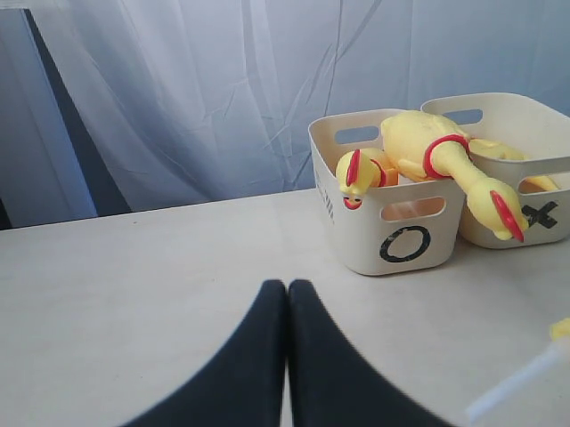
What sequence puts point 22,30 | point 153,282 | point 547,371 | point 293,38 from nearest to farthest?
point 547,371, point 153,282, point 293,38, point 22,30

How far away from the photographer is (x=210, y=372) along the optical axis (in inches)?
2.89

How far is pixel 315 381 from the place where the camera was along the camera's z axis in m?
0.071

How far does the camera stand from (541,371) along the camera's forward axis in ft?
1.469

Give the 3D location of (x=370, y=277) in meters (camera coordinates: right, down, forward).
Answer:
(0.115, 0.113, 0.585)

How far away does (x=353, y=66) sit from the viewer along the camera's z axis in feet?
2.766

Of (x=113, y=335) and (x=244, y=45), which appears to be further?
(x=244, y=45)

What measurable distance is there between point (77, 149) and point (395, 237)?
798mm

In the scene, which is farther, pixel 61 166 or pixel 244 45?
pixel 61 166

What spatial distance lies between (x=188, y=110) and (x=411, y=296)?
1.874 ft

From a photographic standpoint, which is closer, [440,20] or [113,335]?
[113,335]

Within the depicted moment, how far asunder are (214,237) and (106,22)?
45.3cm

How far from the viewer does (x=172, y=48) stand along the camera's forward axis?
32.03 inches

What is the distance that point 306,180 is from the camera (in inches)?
38.36

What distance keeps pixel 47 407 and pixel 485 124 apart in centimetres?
76.0

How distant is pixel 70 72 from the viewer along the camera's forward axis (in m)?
0.894

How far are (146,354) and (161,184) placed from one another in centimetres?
59.8

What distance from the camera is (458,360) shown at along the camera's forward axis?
1.528 feet

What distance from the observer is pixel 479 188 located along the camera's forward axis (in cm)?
37.7

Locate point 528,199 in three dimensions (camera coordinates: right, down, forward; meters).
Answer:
(0.311, 0.008, 0.562)

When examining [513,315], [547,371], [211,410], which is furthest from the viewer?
[513,315]

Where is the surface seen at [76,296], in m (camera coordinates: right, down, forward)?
(-0.282, 0.141, 0.601)

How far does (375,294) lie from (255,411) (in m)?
0.521
